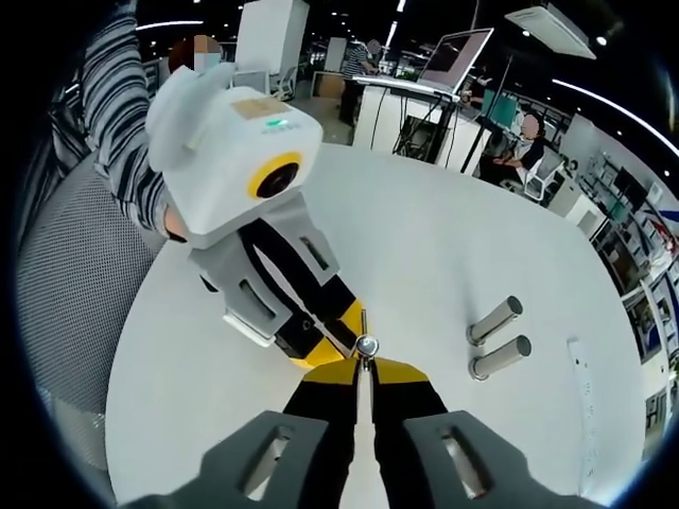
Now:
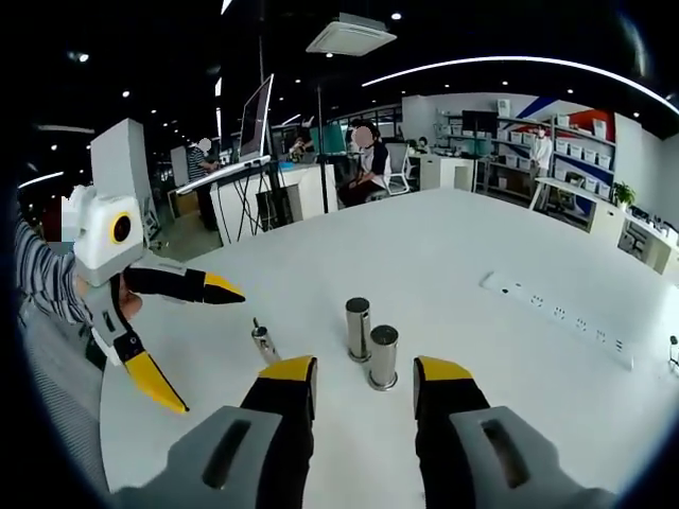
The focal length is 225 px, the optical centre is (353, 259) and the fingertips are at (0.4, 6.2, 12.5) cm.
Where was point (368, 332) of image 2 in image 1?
[509, 332]
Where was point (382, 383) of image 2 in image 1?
[477, 373]
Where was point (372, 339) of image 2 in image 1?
[516, 343]
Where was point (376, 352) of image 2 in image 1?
[503, 352]
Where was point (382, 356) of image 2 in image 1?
[502, 357]
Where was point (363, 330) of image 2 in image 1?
[500, 325]
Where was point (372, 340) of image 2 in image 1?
[516, 344]
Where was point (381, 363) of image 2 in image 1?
[494, 361]
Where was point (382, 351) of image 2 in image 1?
[509, 355]
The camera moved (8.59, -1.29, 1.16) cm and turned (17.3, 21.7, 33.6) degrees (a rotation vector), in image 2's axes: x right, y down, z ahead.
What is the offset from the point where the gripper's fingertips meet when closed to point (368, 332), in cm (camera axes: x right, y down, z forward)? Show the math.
Same point in image 1: (509, 332)
Lens distortion: too large to triangulate
Depth by eye: about 18.6 cm
Right of the camera: about 1.3 cm
Down from the camera: about 6.2 cm
From the fingertips = (right, down, depth) - fingertips = (1.3, 6.2, 18.6) - (0.4, 6.2, 12.5) = (0.9, 0.0, 6.1) cm
If I closed now, would that point be between the fingertips? no
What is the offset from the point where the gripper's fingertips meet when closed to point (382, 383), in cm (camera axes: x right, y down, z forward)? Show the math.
Same point in image 1: (477, 373)
Lens distortion: too large to triangulate
Depth by eye: about 16.6 cm
Right of the camera: about 2.4 cm
Down from the camera: about 10.3 cm
From the fingertips = (right, down, depth) - fingertips = (2.4, 10.3, 16.6) - (0.4, 6.2, 12.5) = (2.0, 4.1, 4.1) cm
If I closed now, would that point be between the fingertips? no
